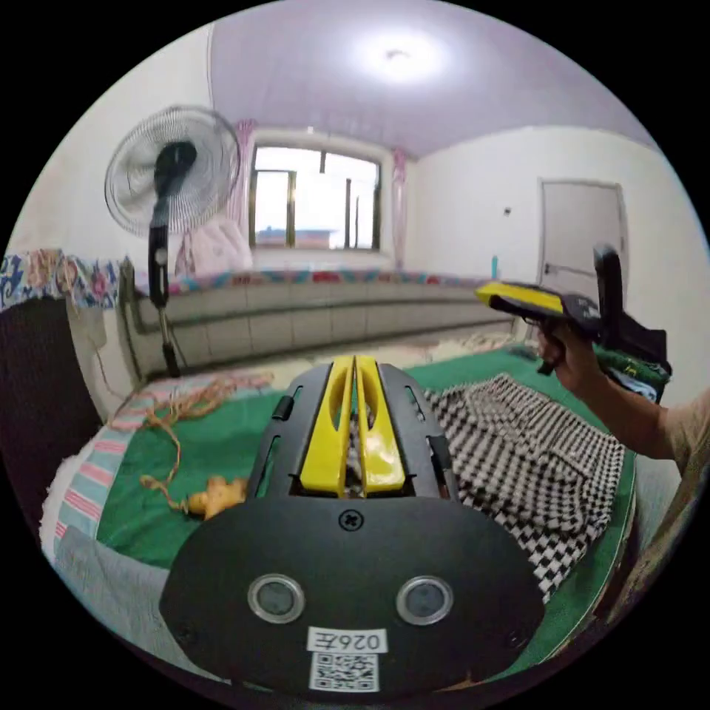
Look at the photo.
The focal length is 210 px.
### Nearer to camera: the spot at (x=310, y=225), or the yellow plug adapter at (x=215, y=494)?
yellow plug adapter at (x=215, y=494)

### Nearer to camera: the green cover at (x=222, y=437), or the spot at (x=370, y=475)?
spot at (x=370, y=475)

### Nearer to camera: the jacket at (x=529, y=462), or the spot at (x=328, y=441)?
spot at (x=328, y=441)

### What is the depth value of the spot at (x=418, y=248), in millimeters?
3039

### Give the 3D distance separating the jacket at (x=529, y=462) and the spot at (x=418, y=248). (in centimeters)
349.4

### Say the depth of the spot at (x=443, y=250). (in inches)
104.6

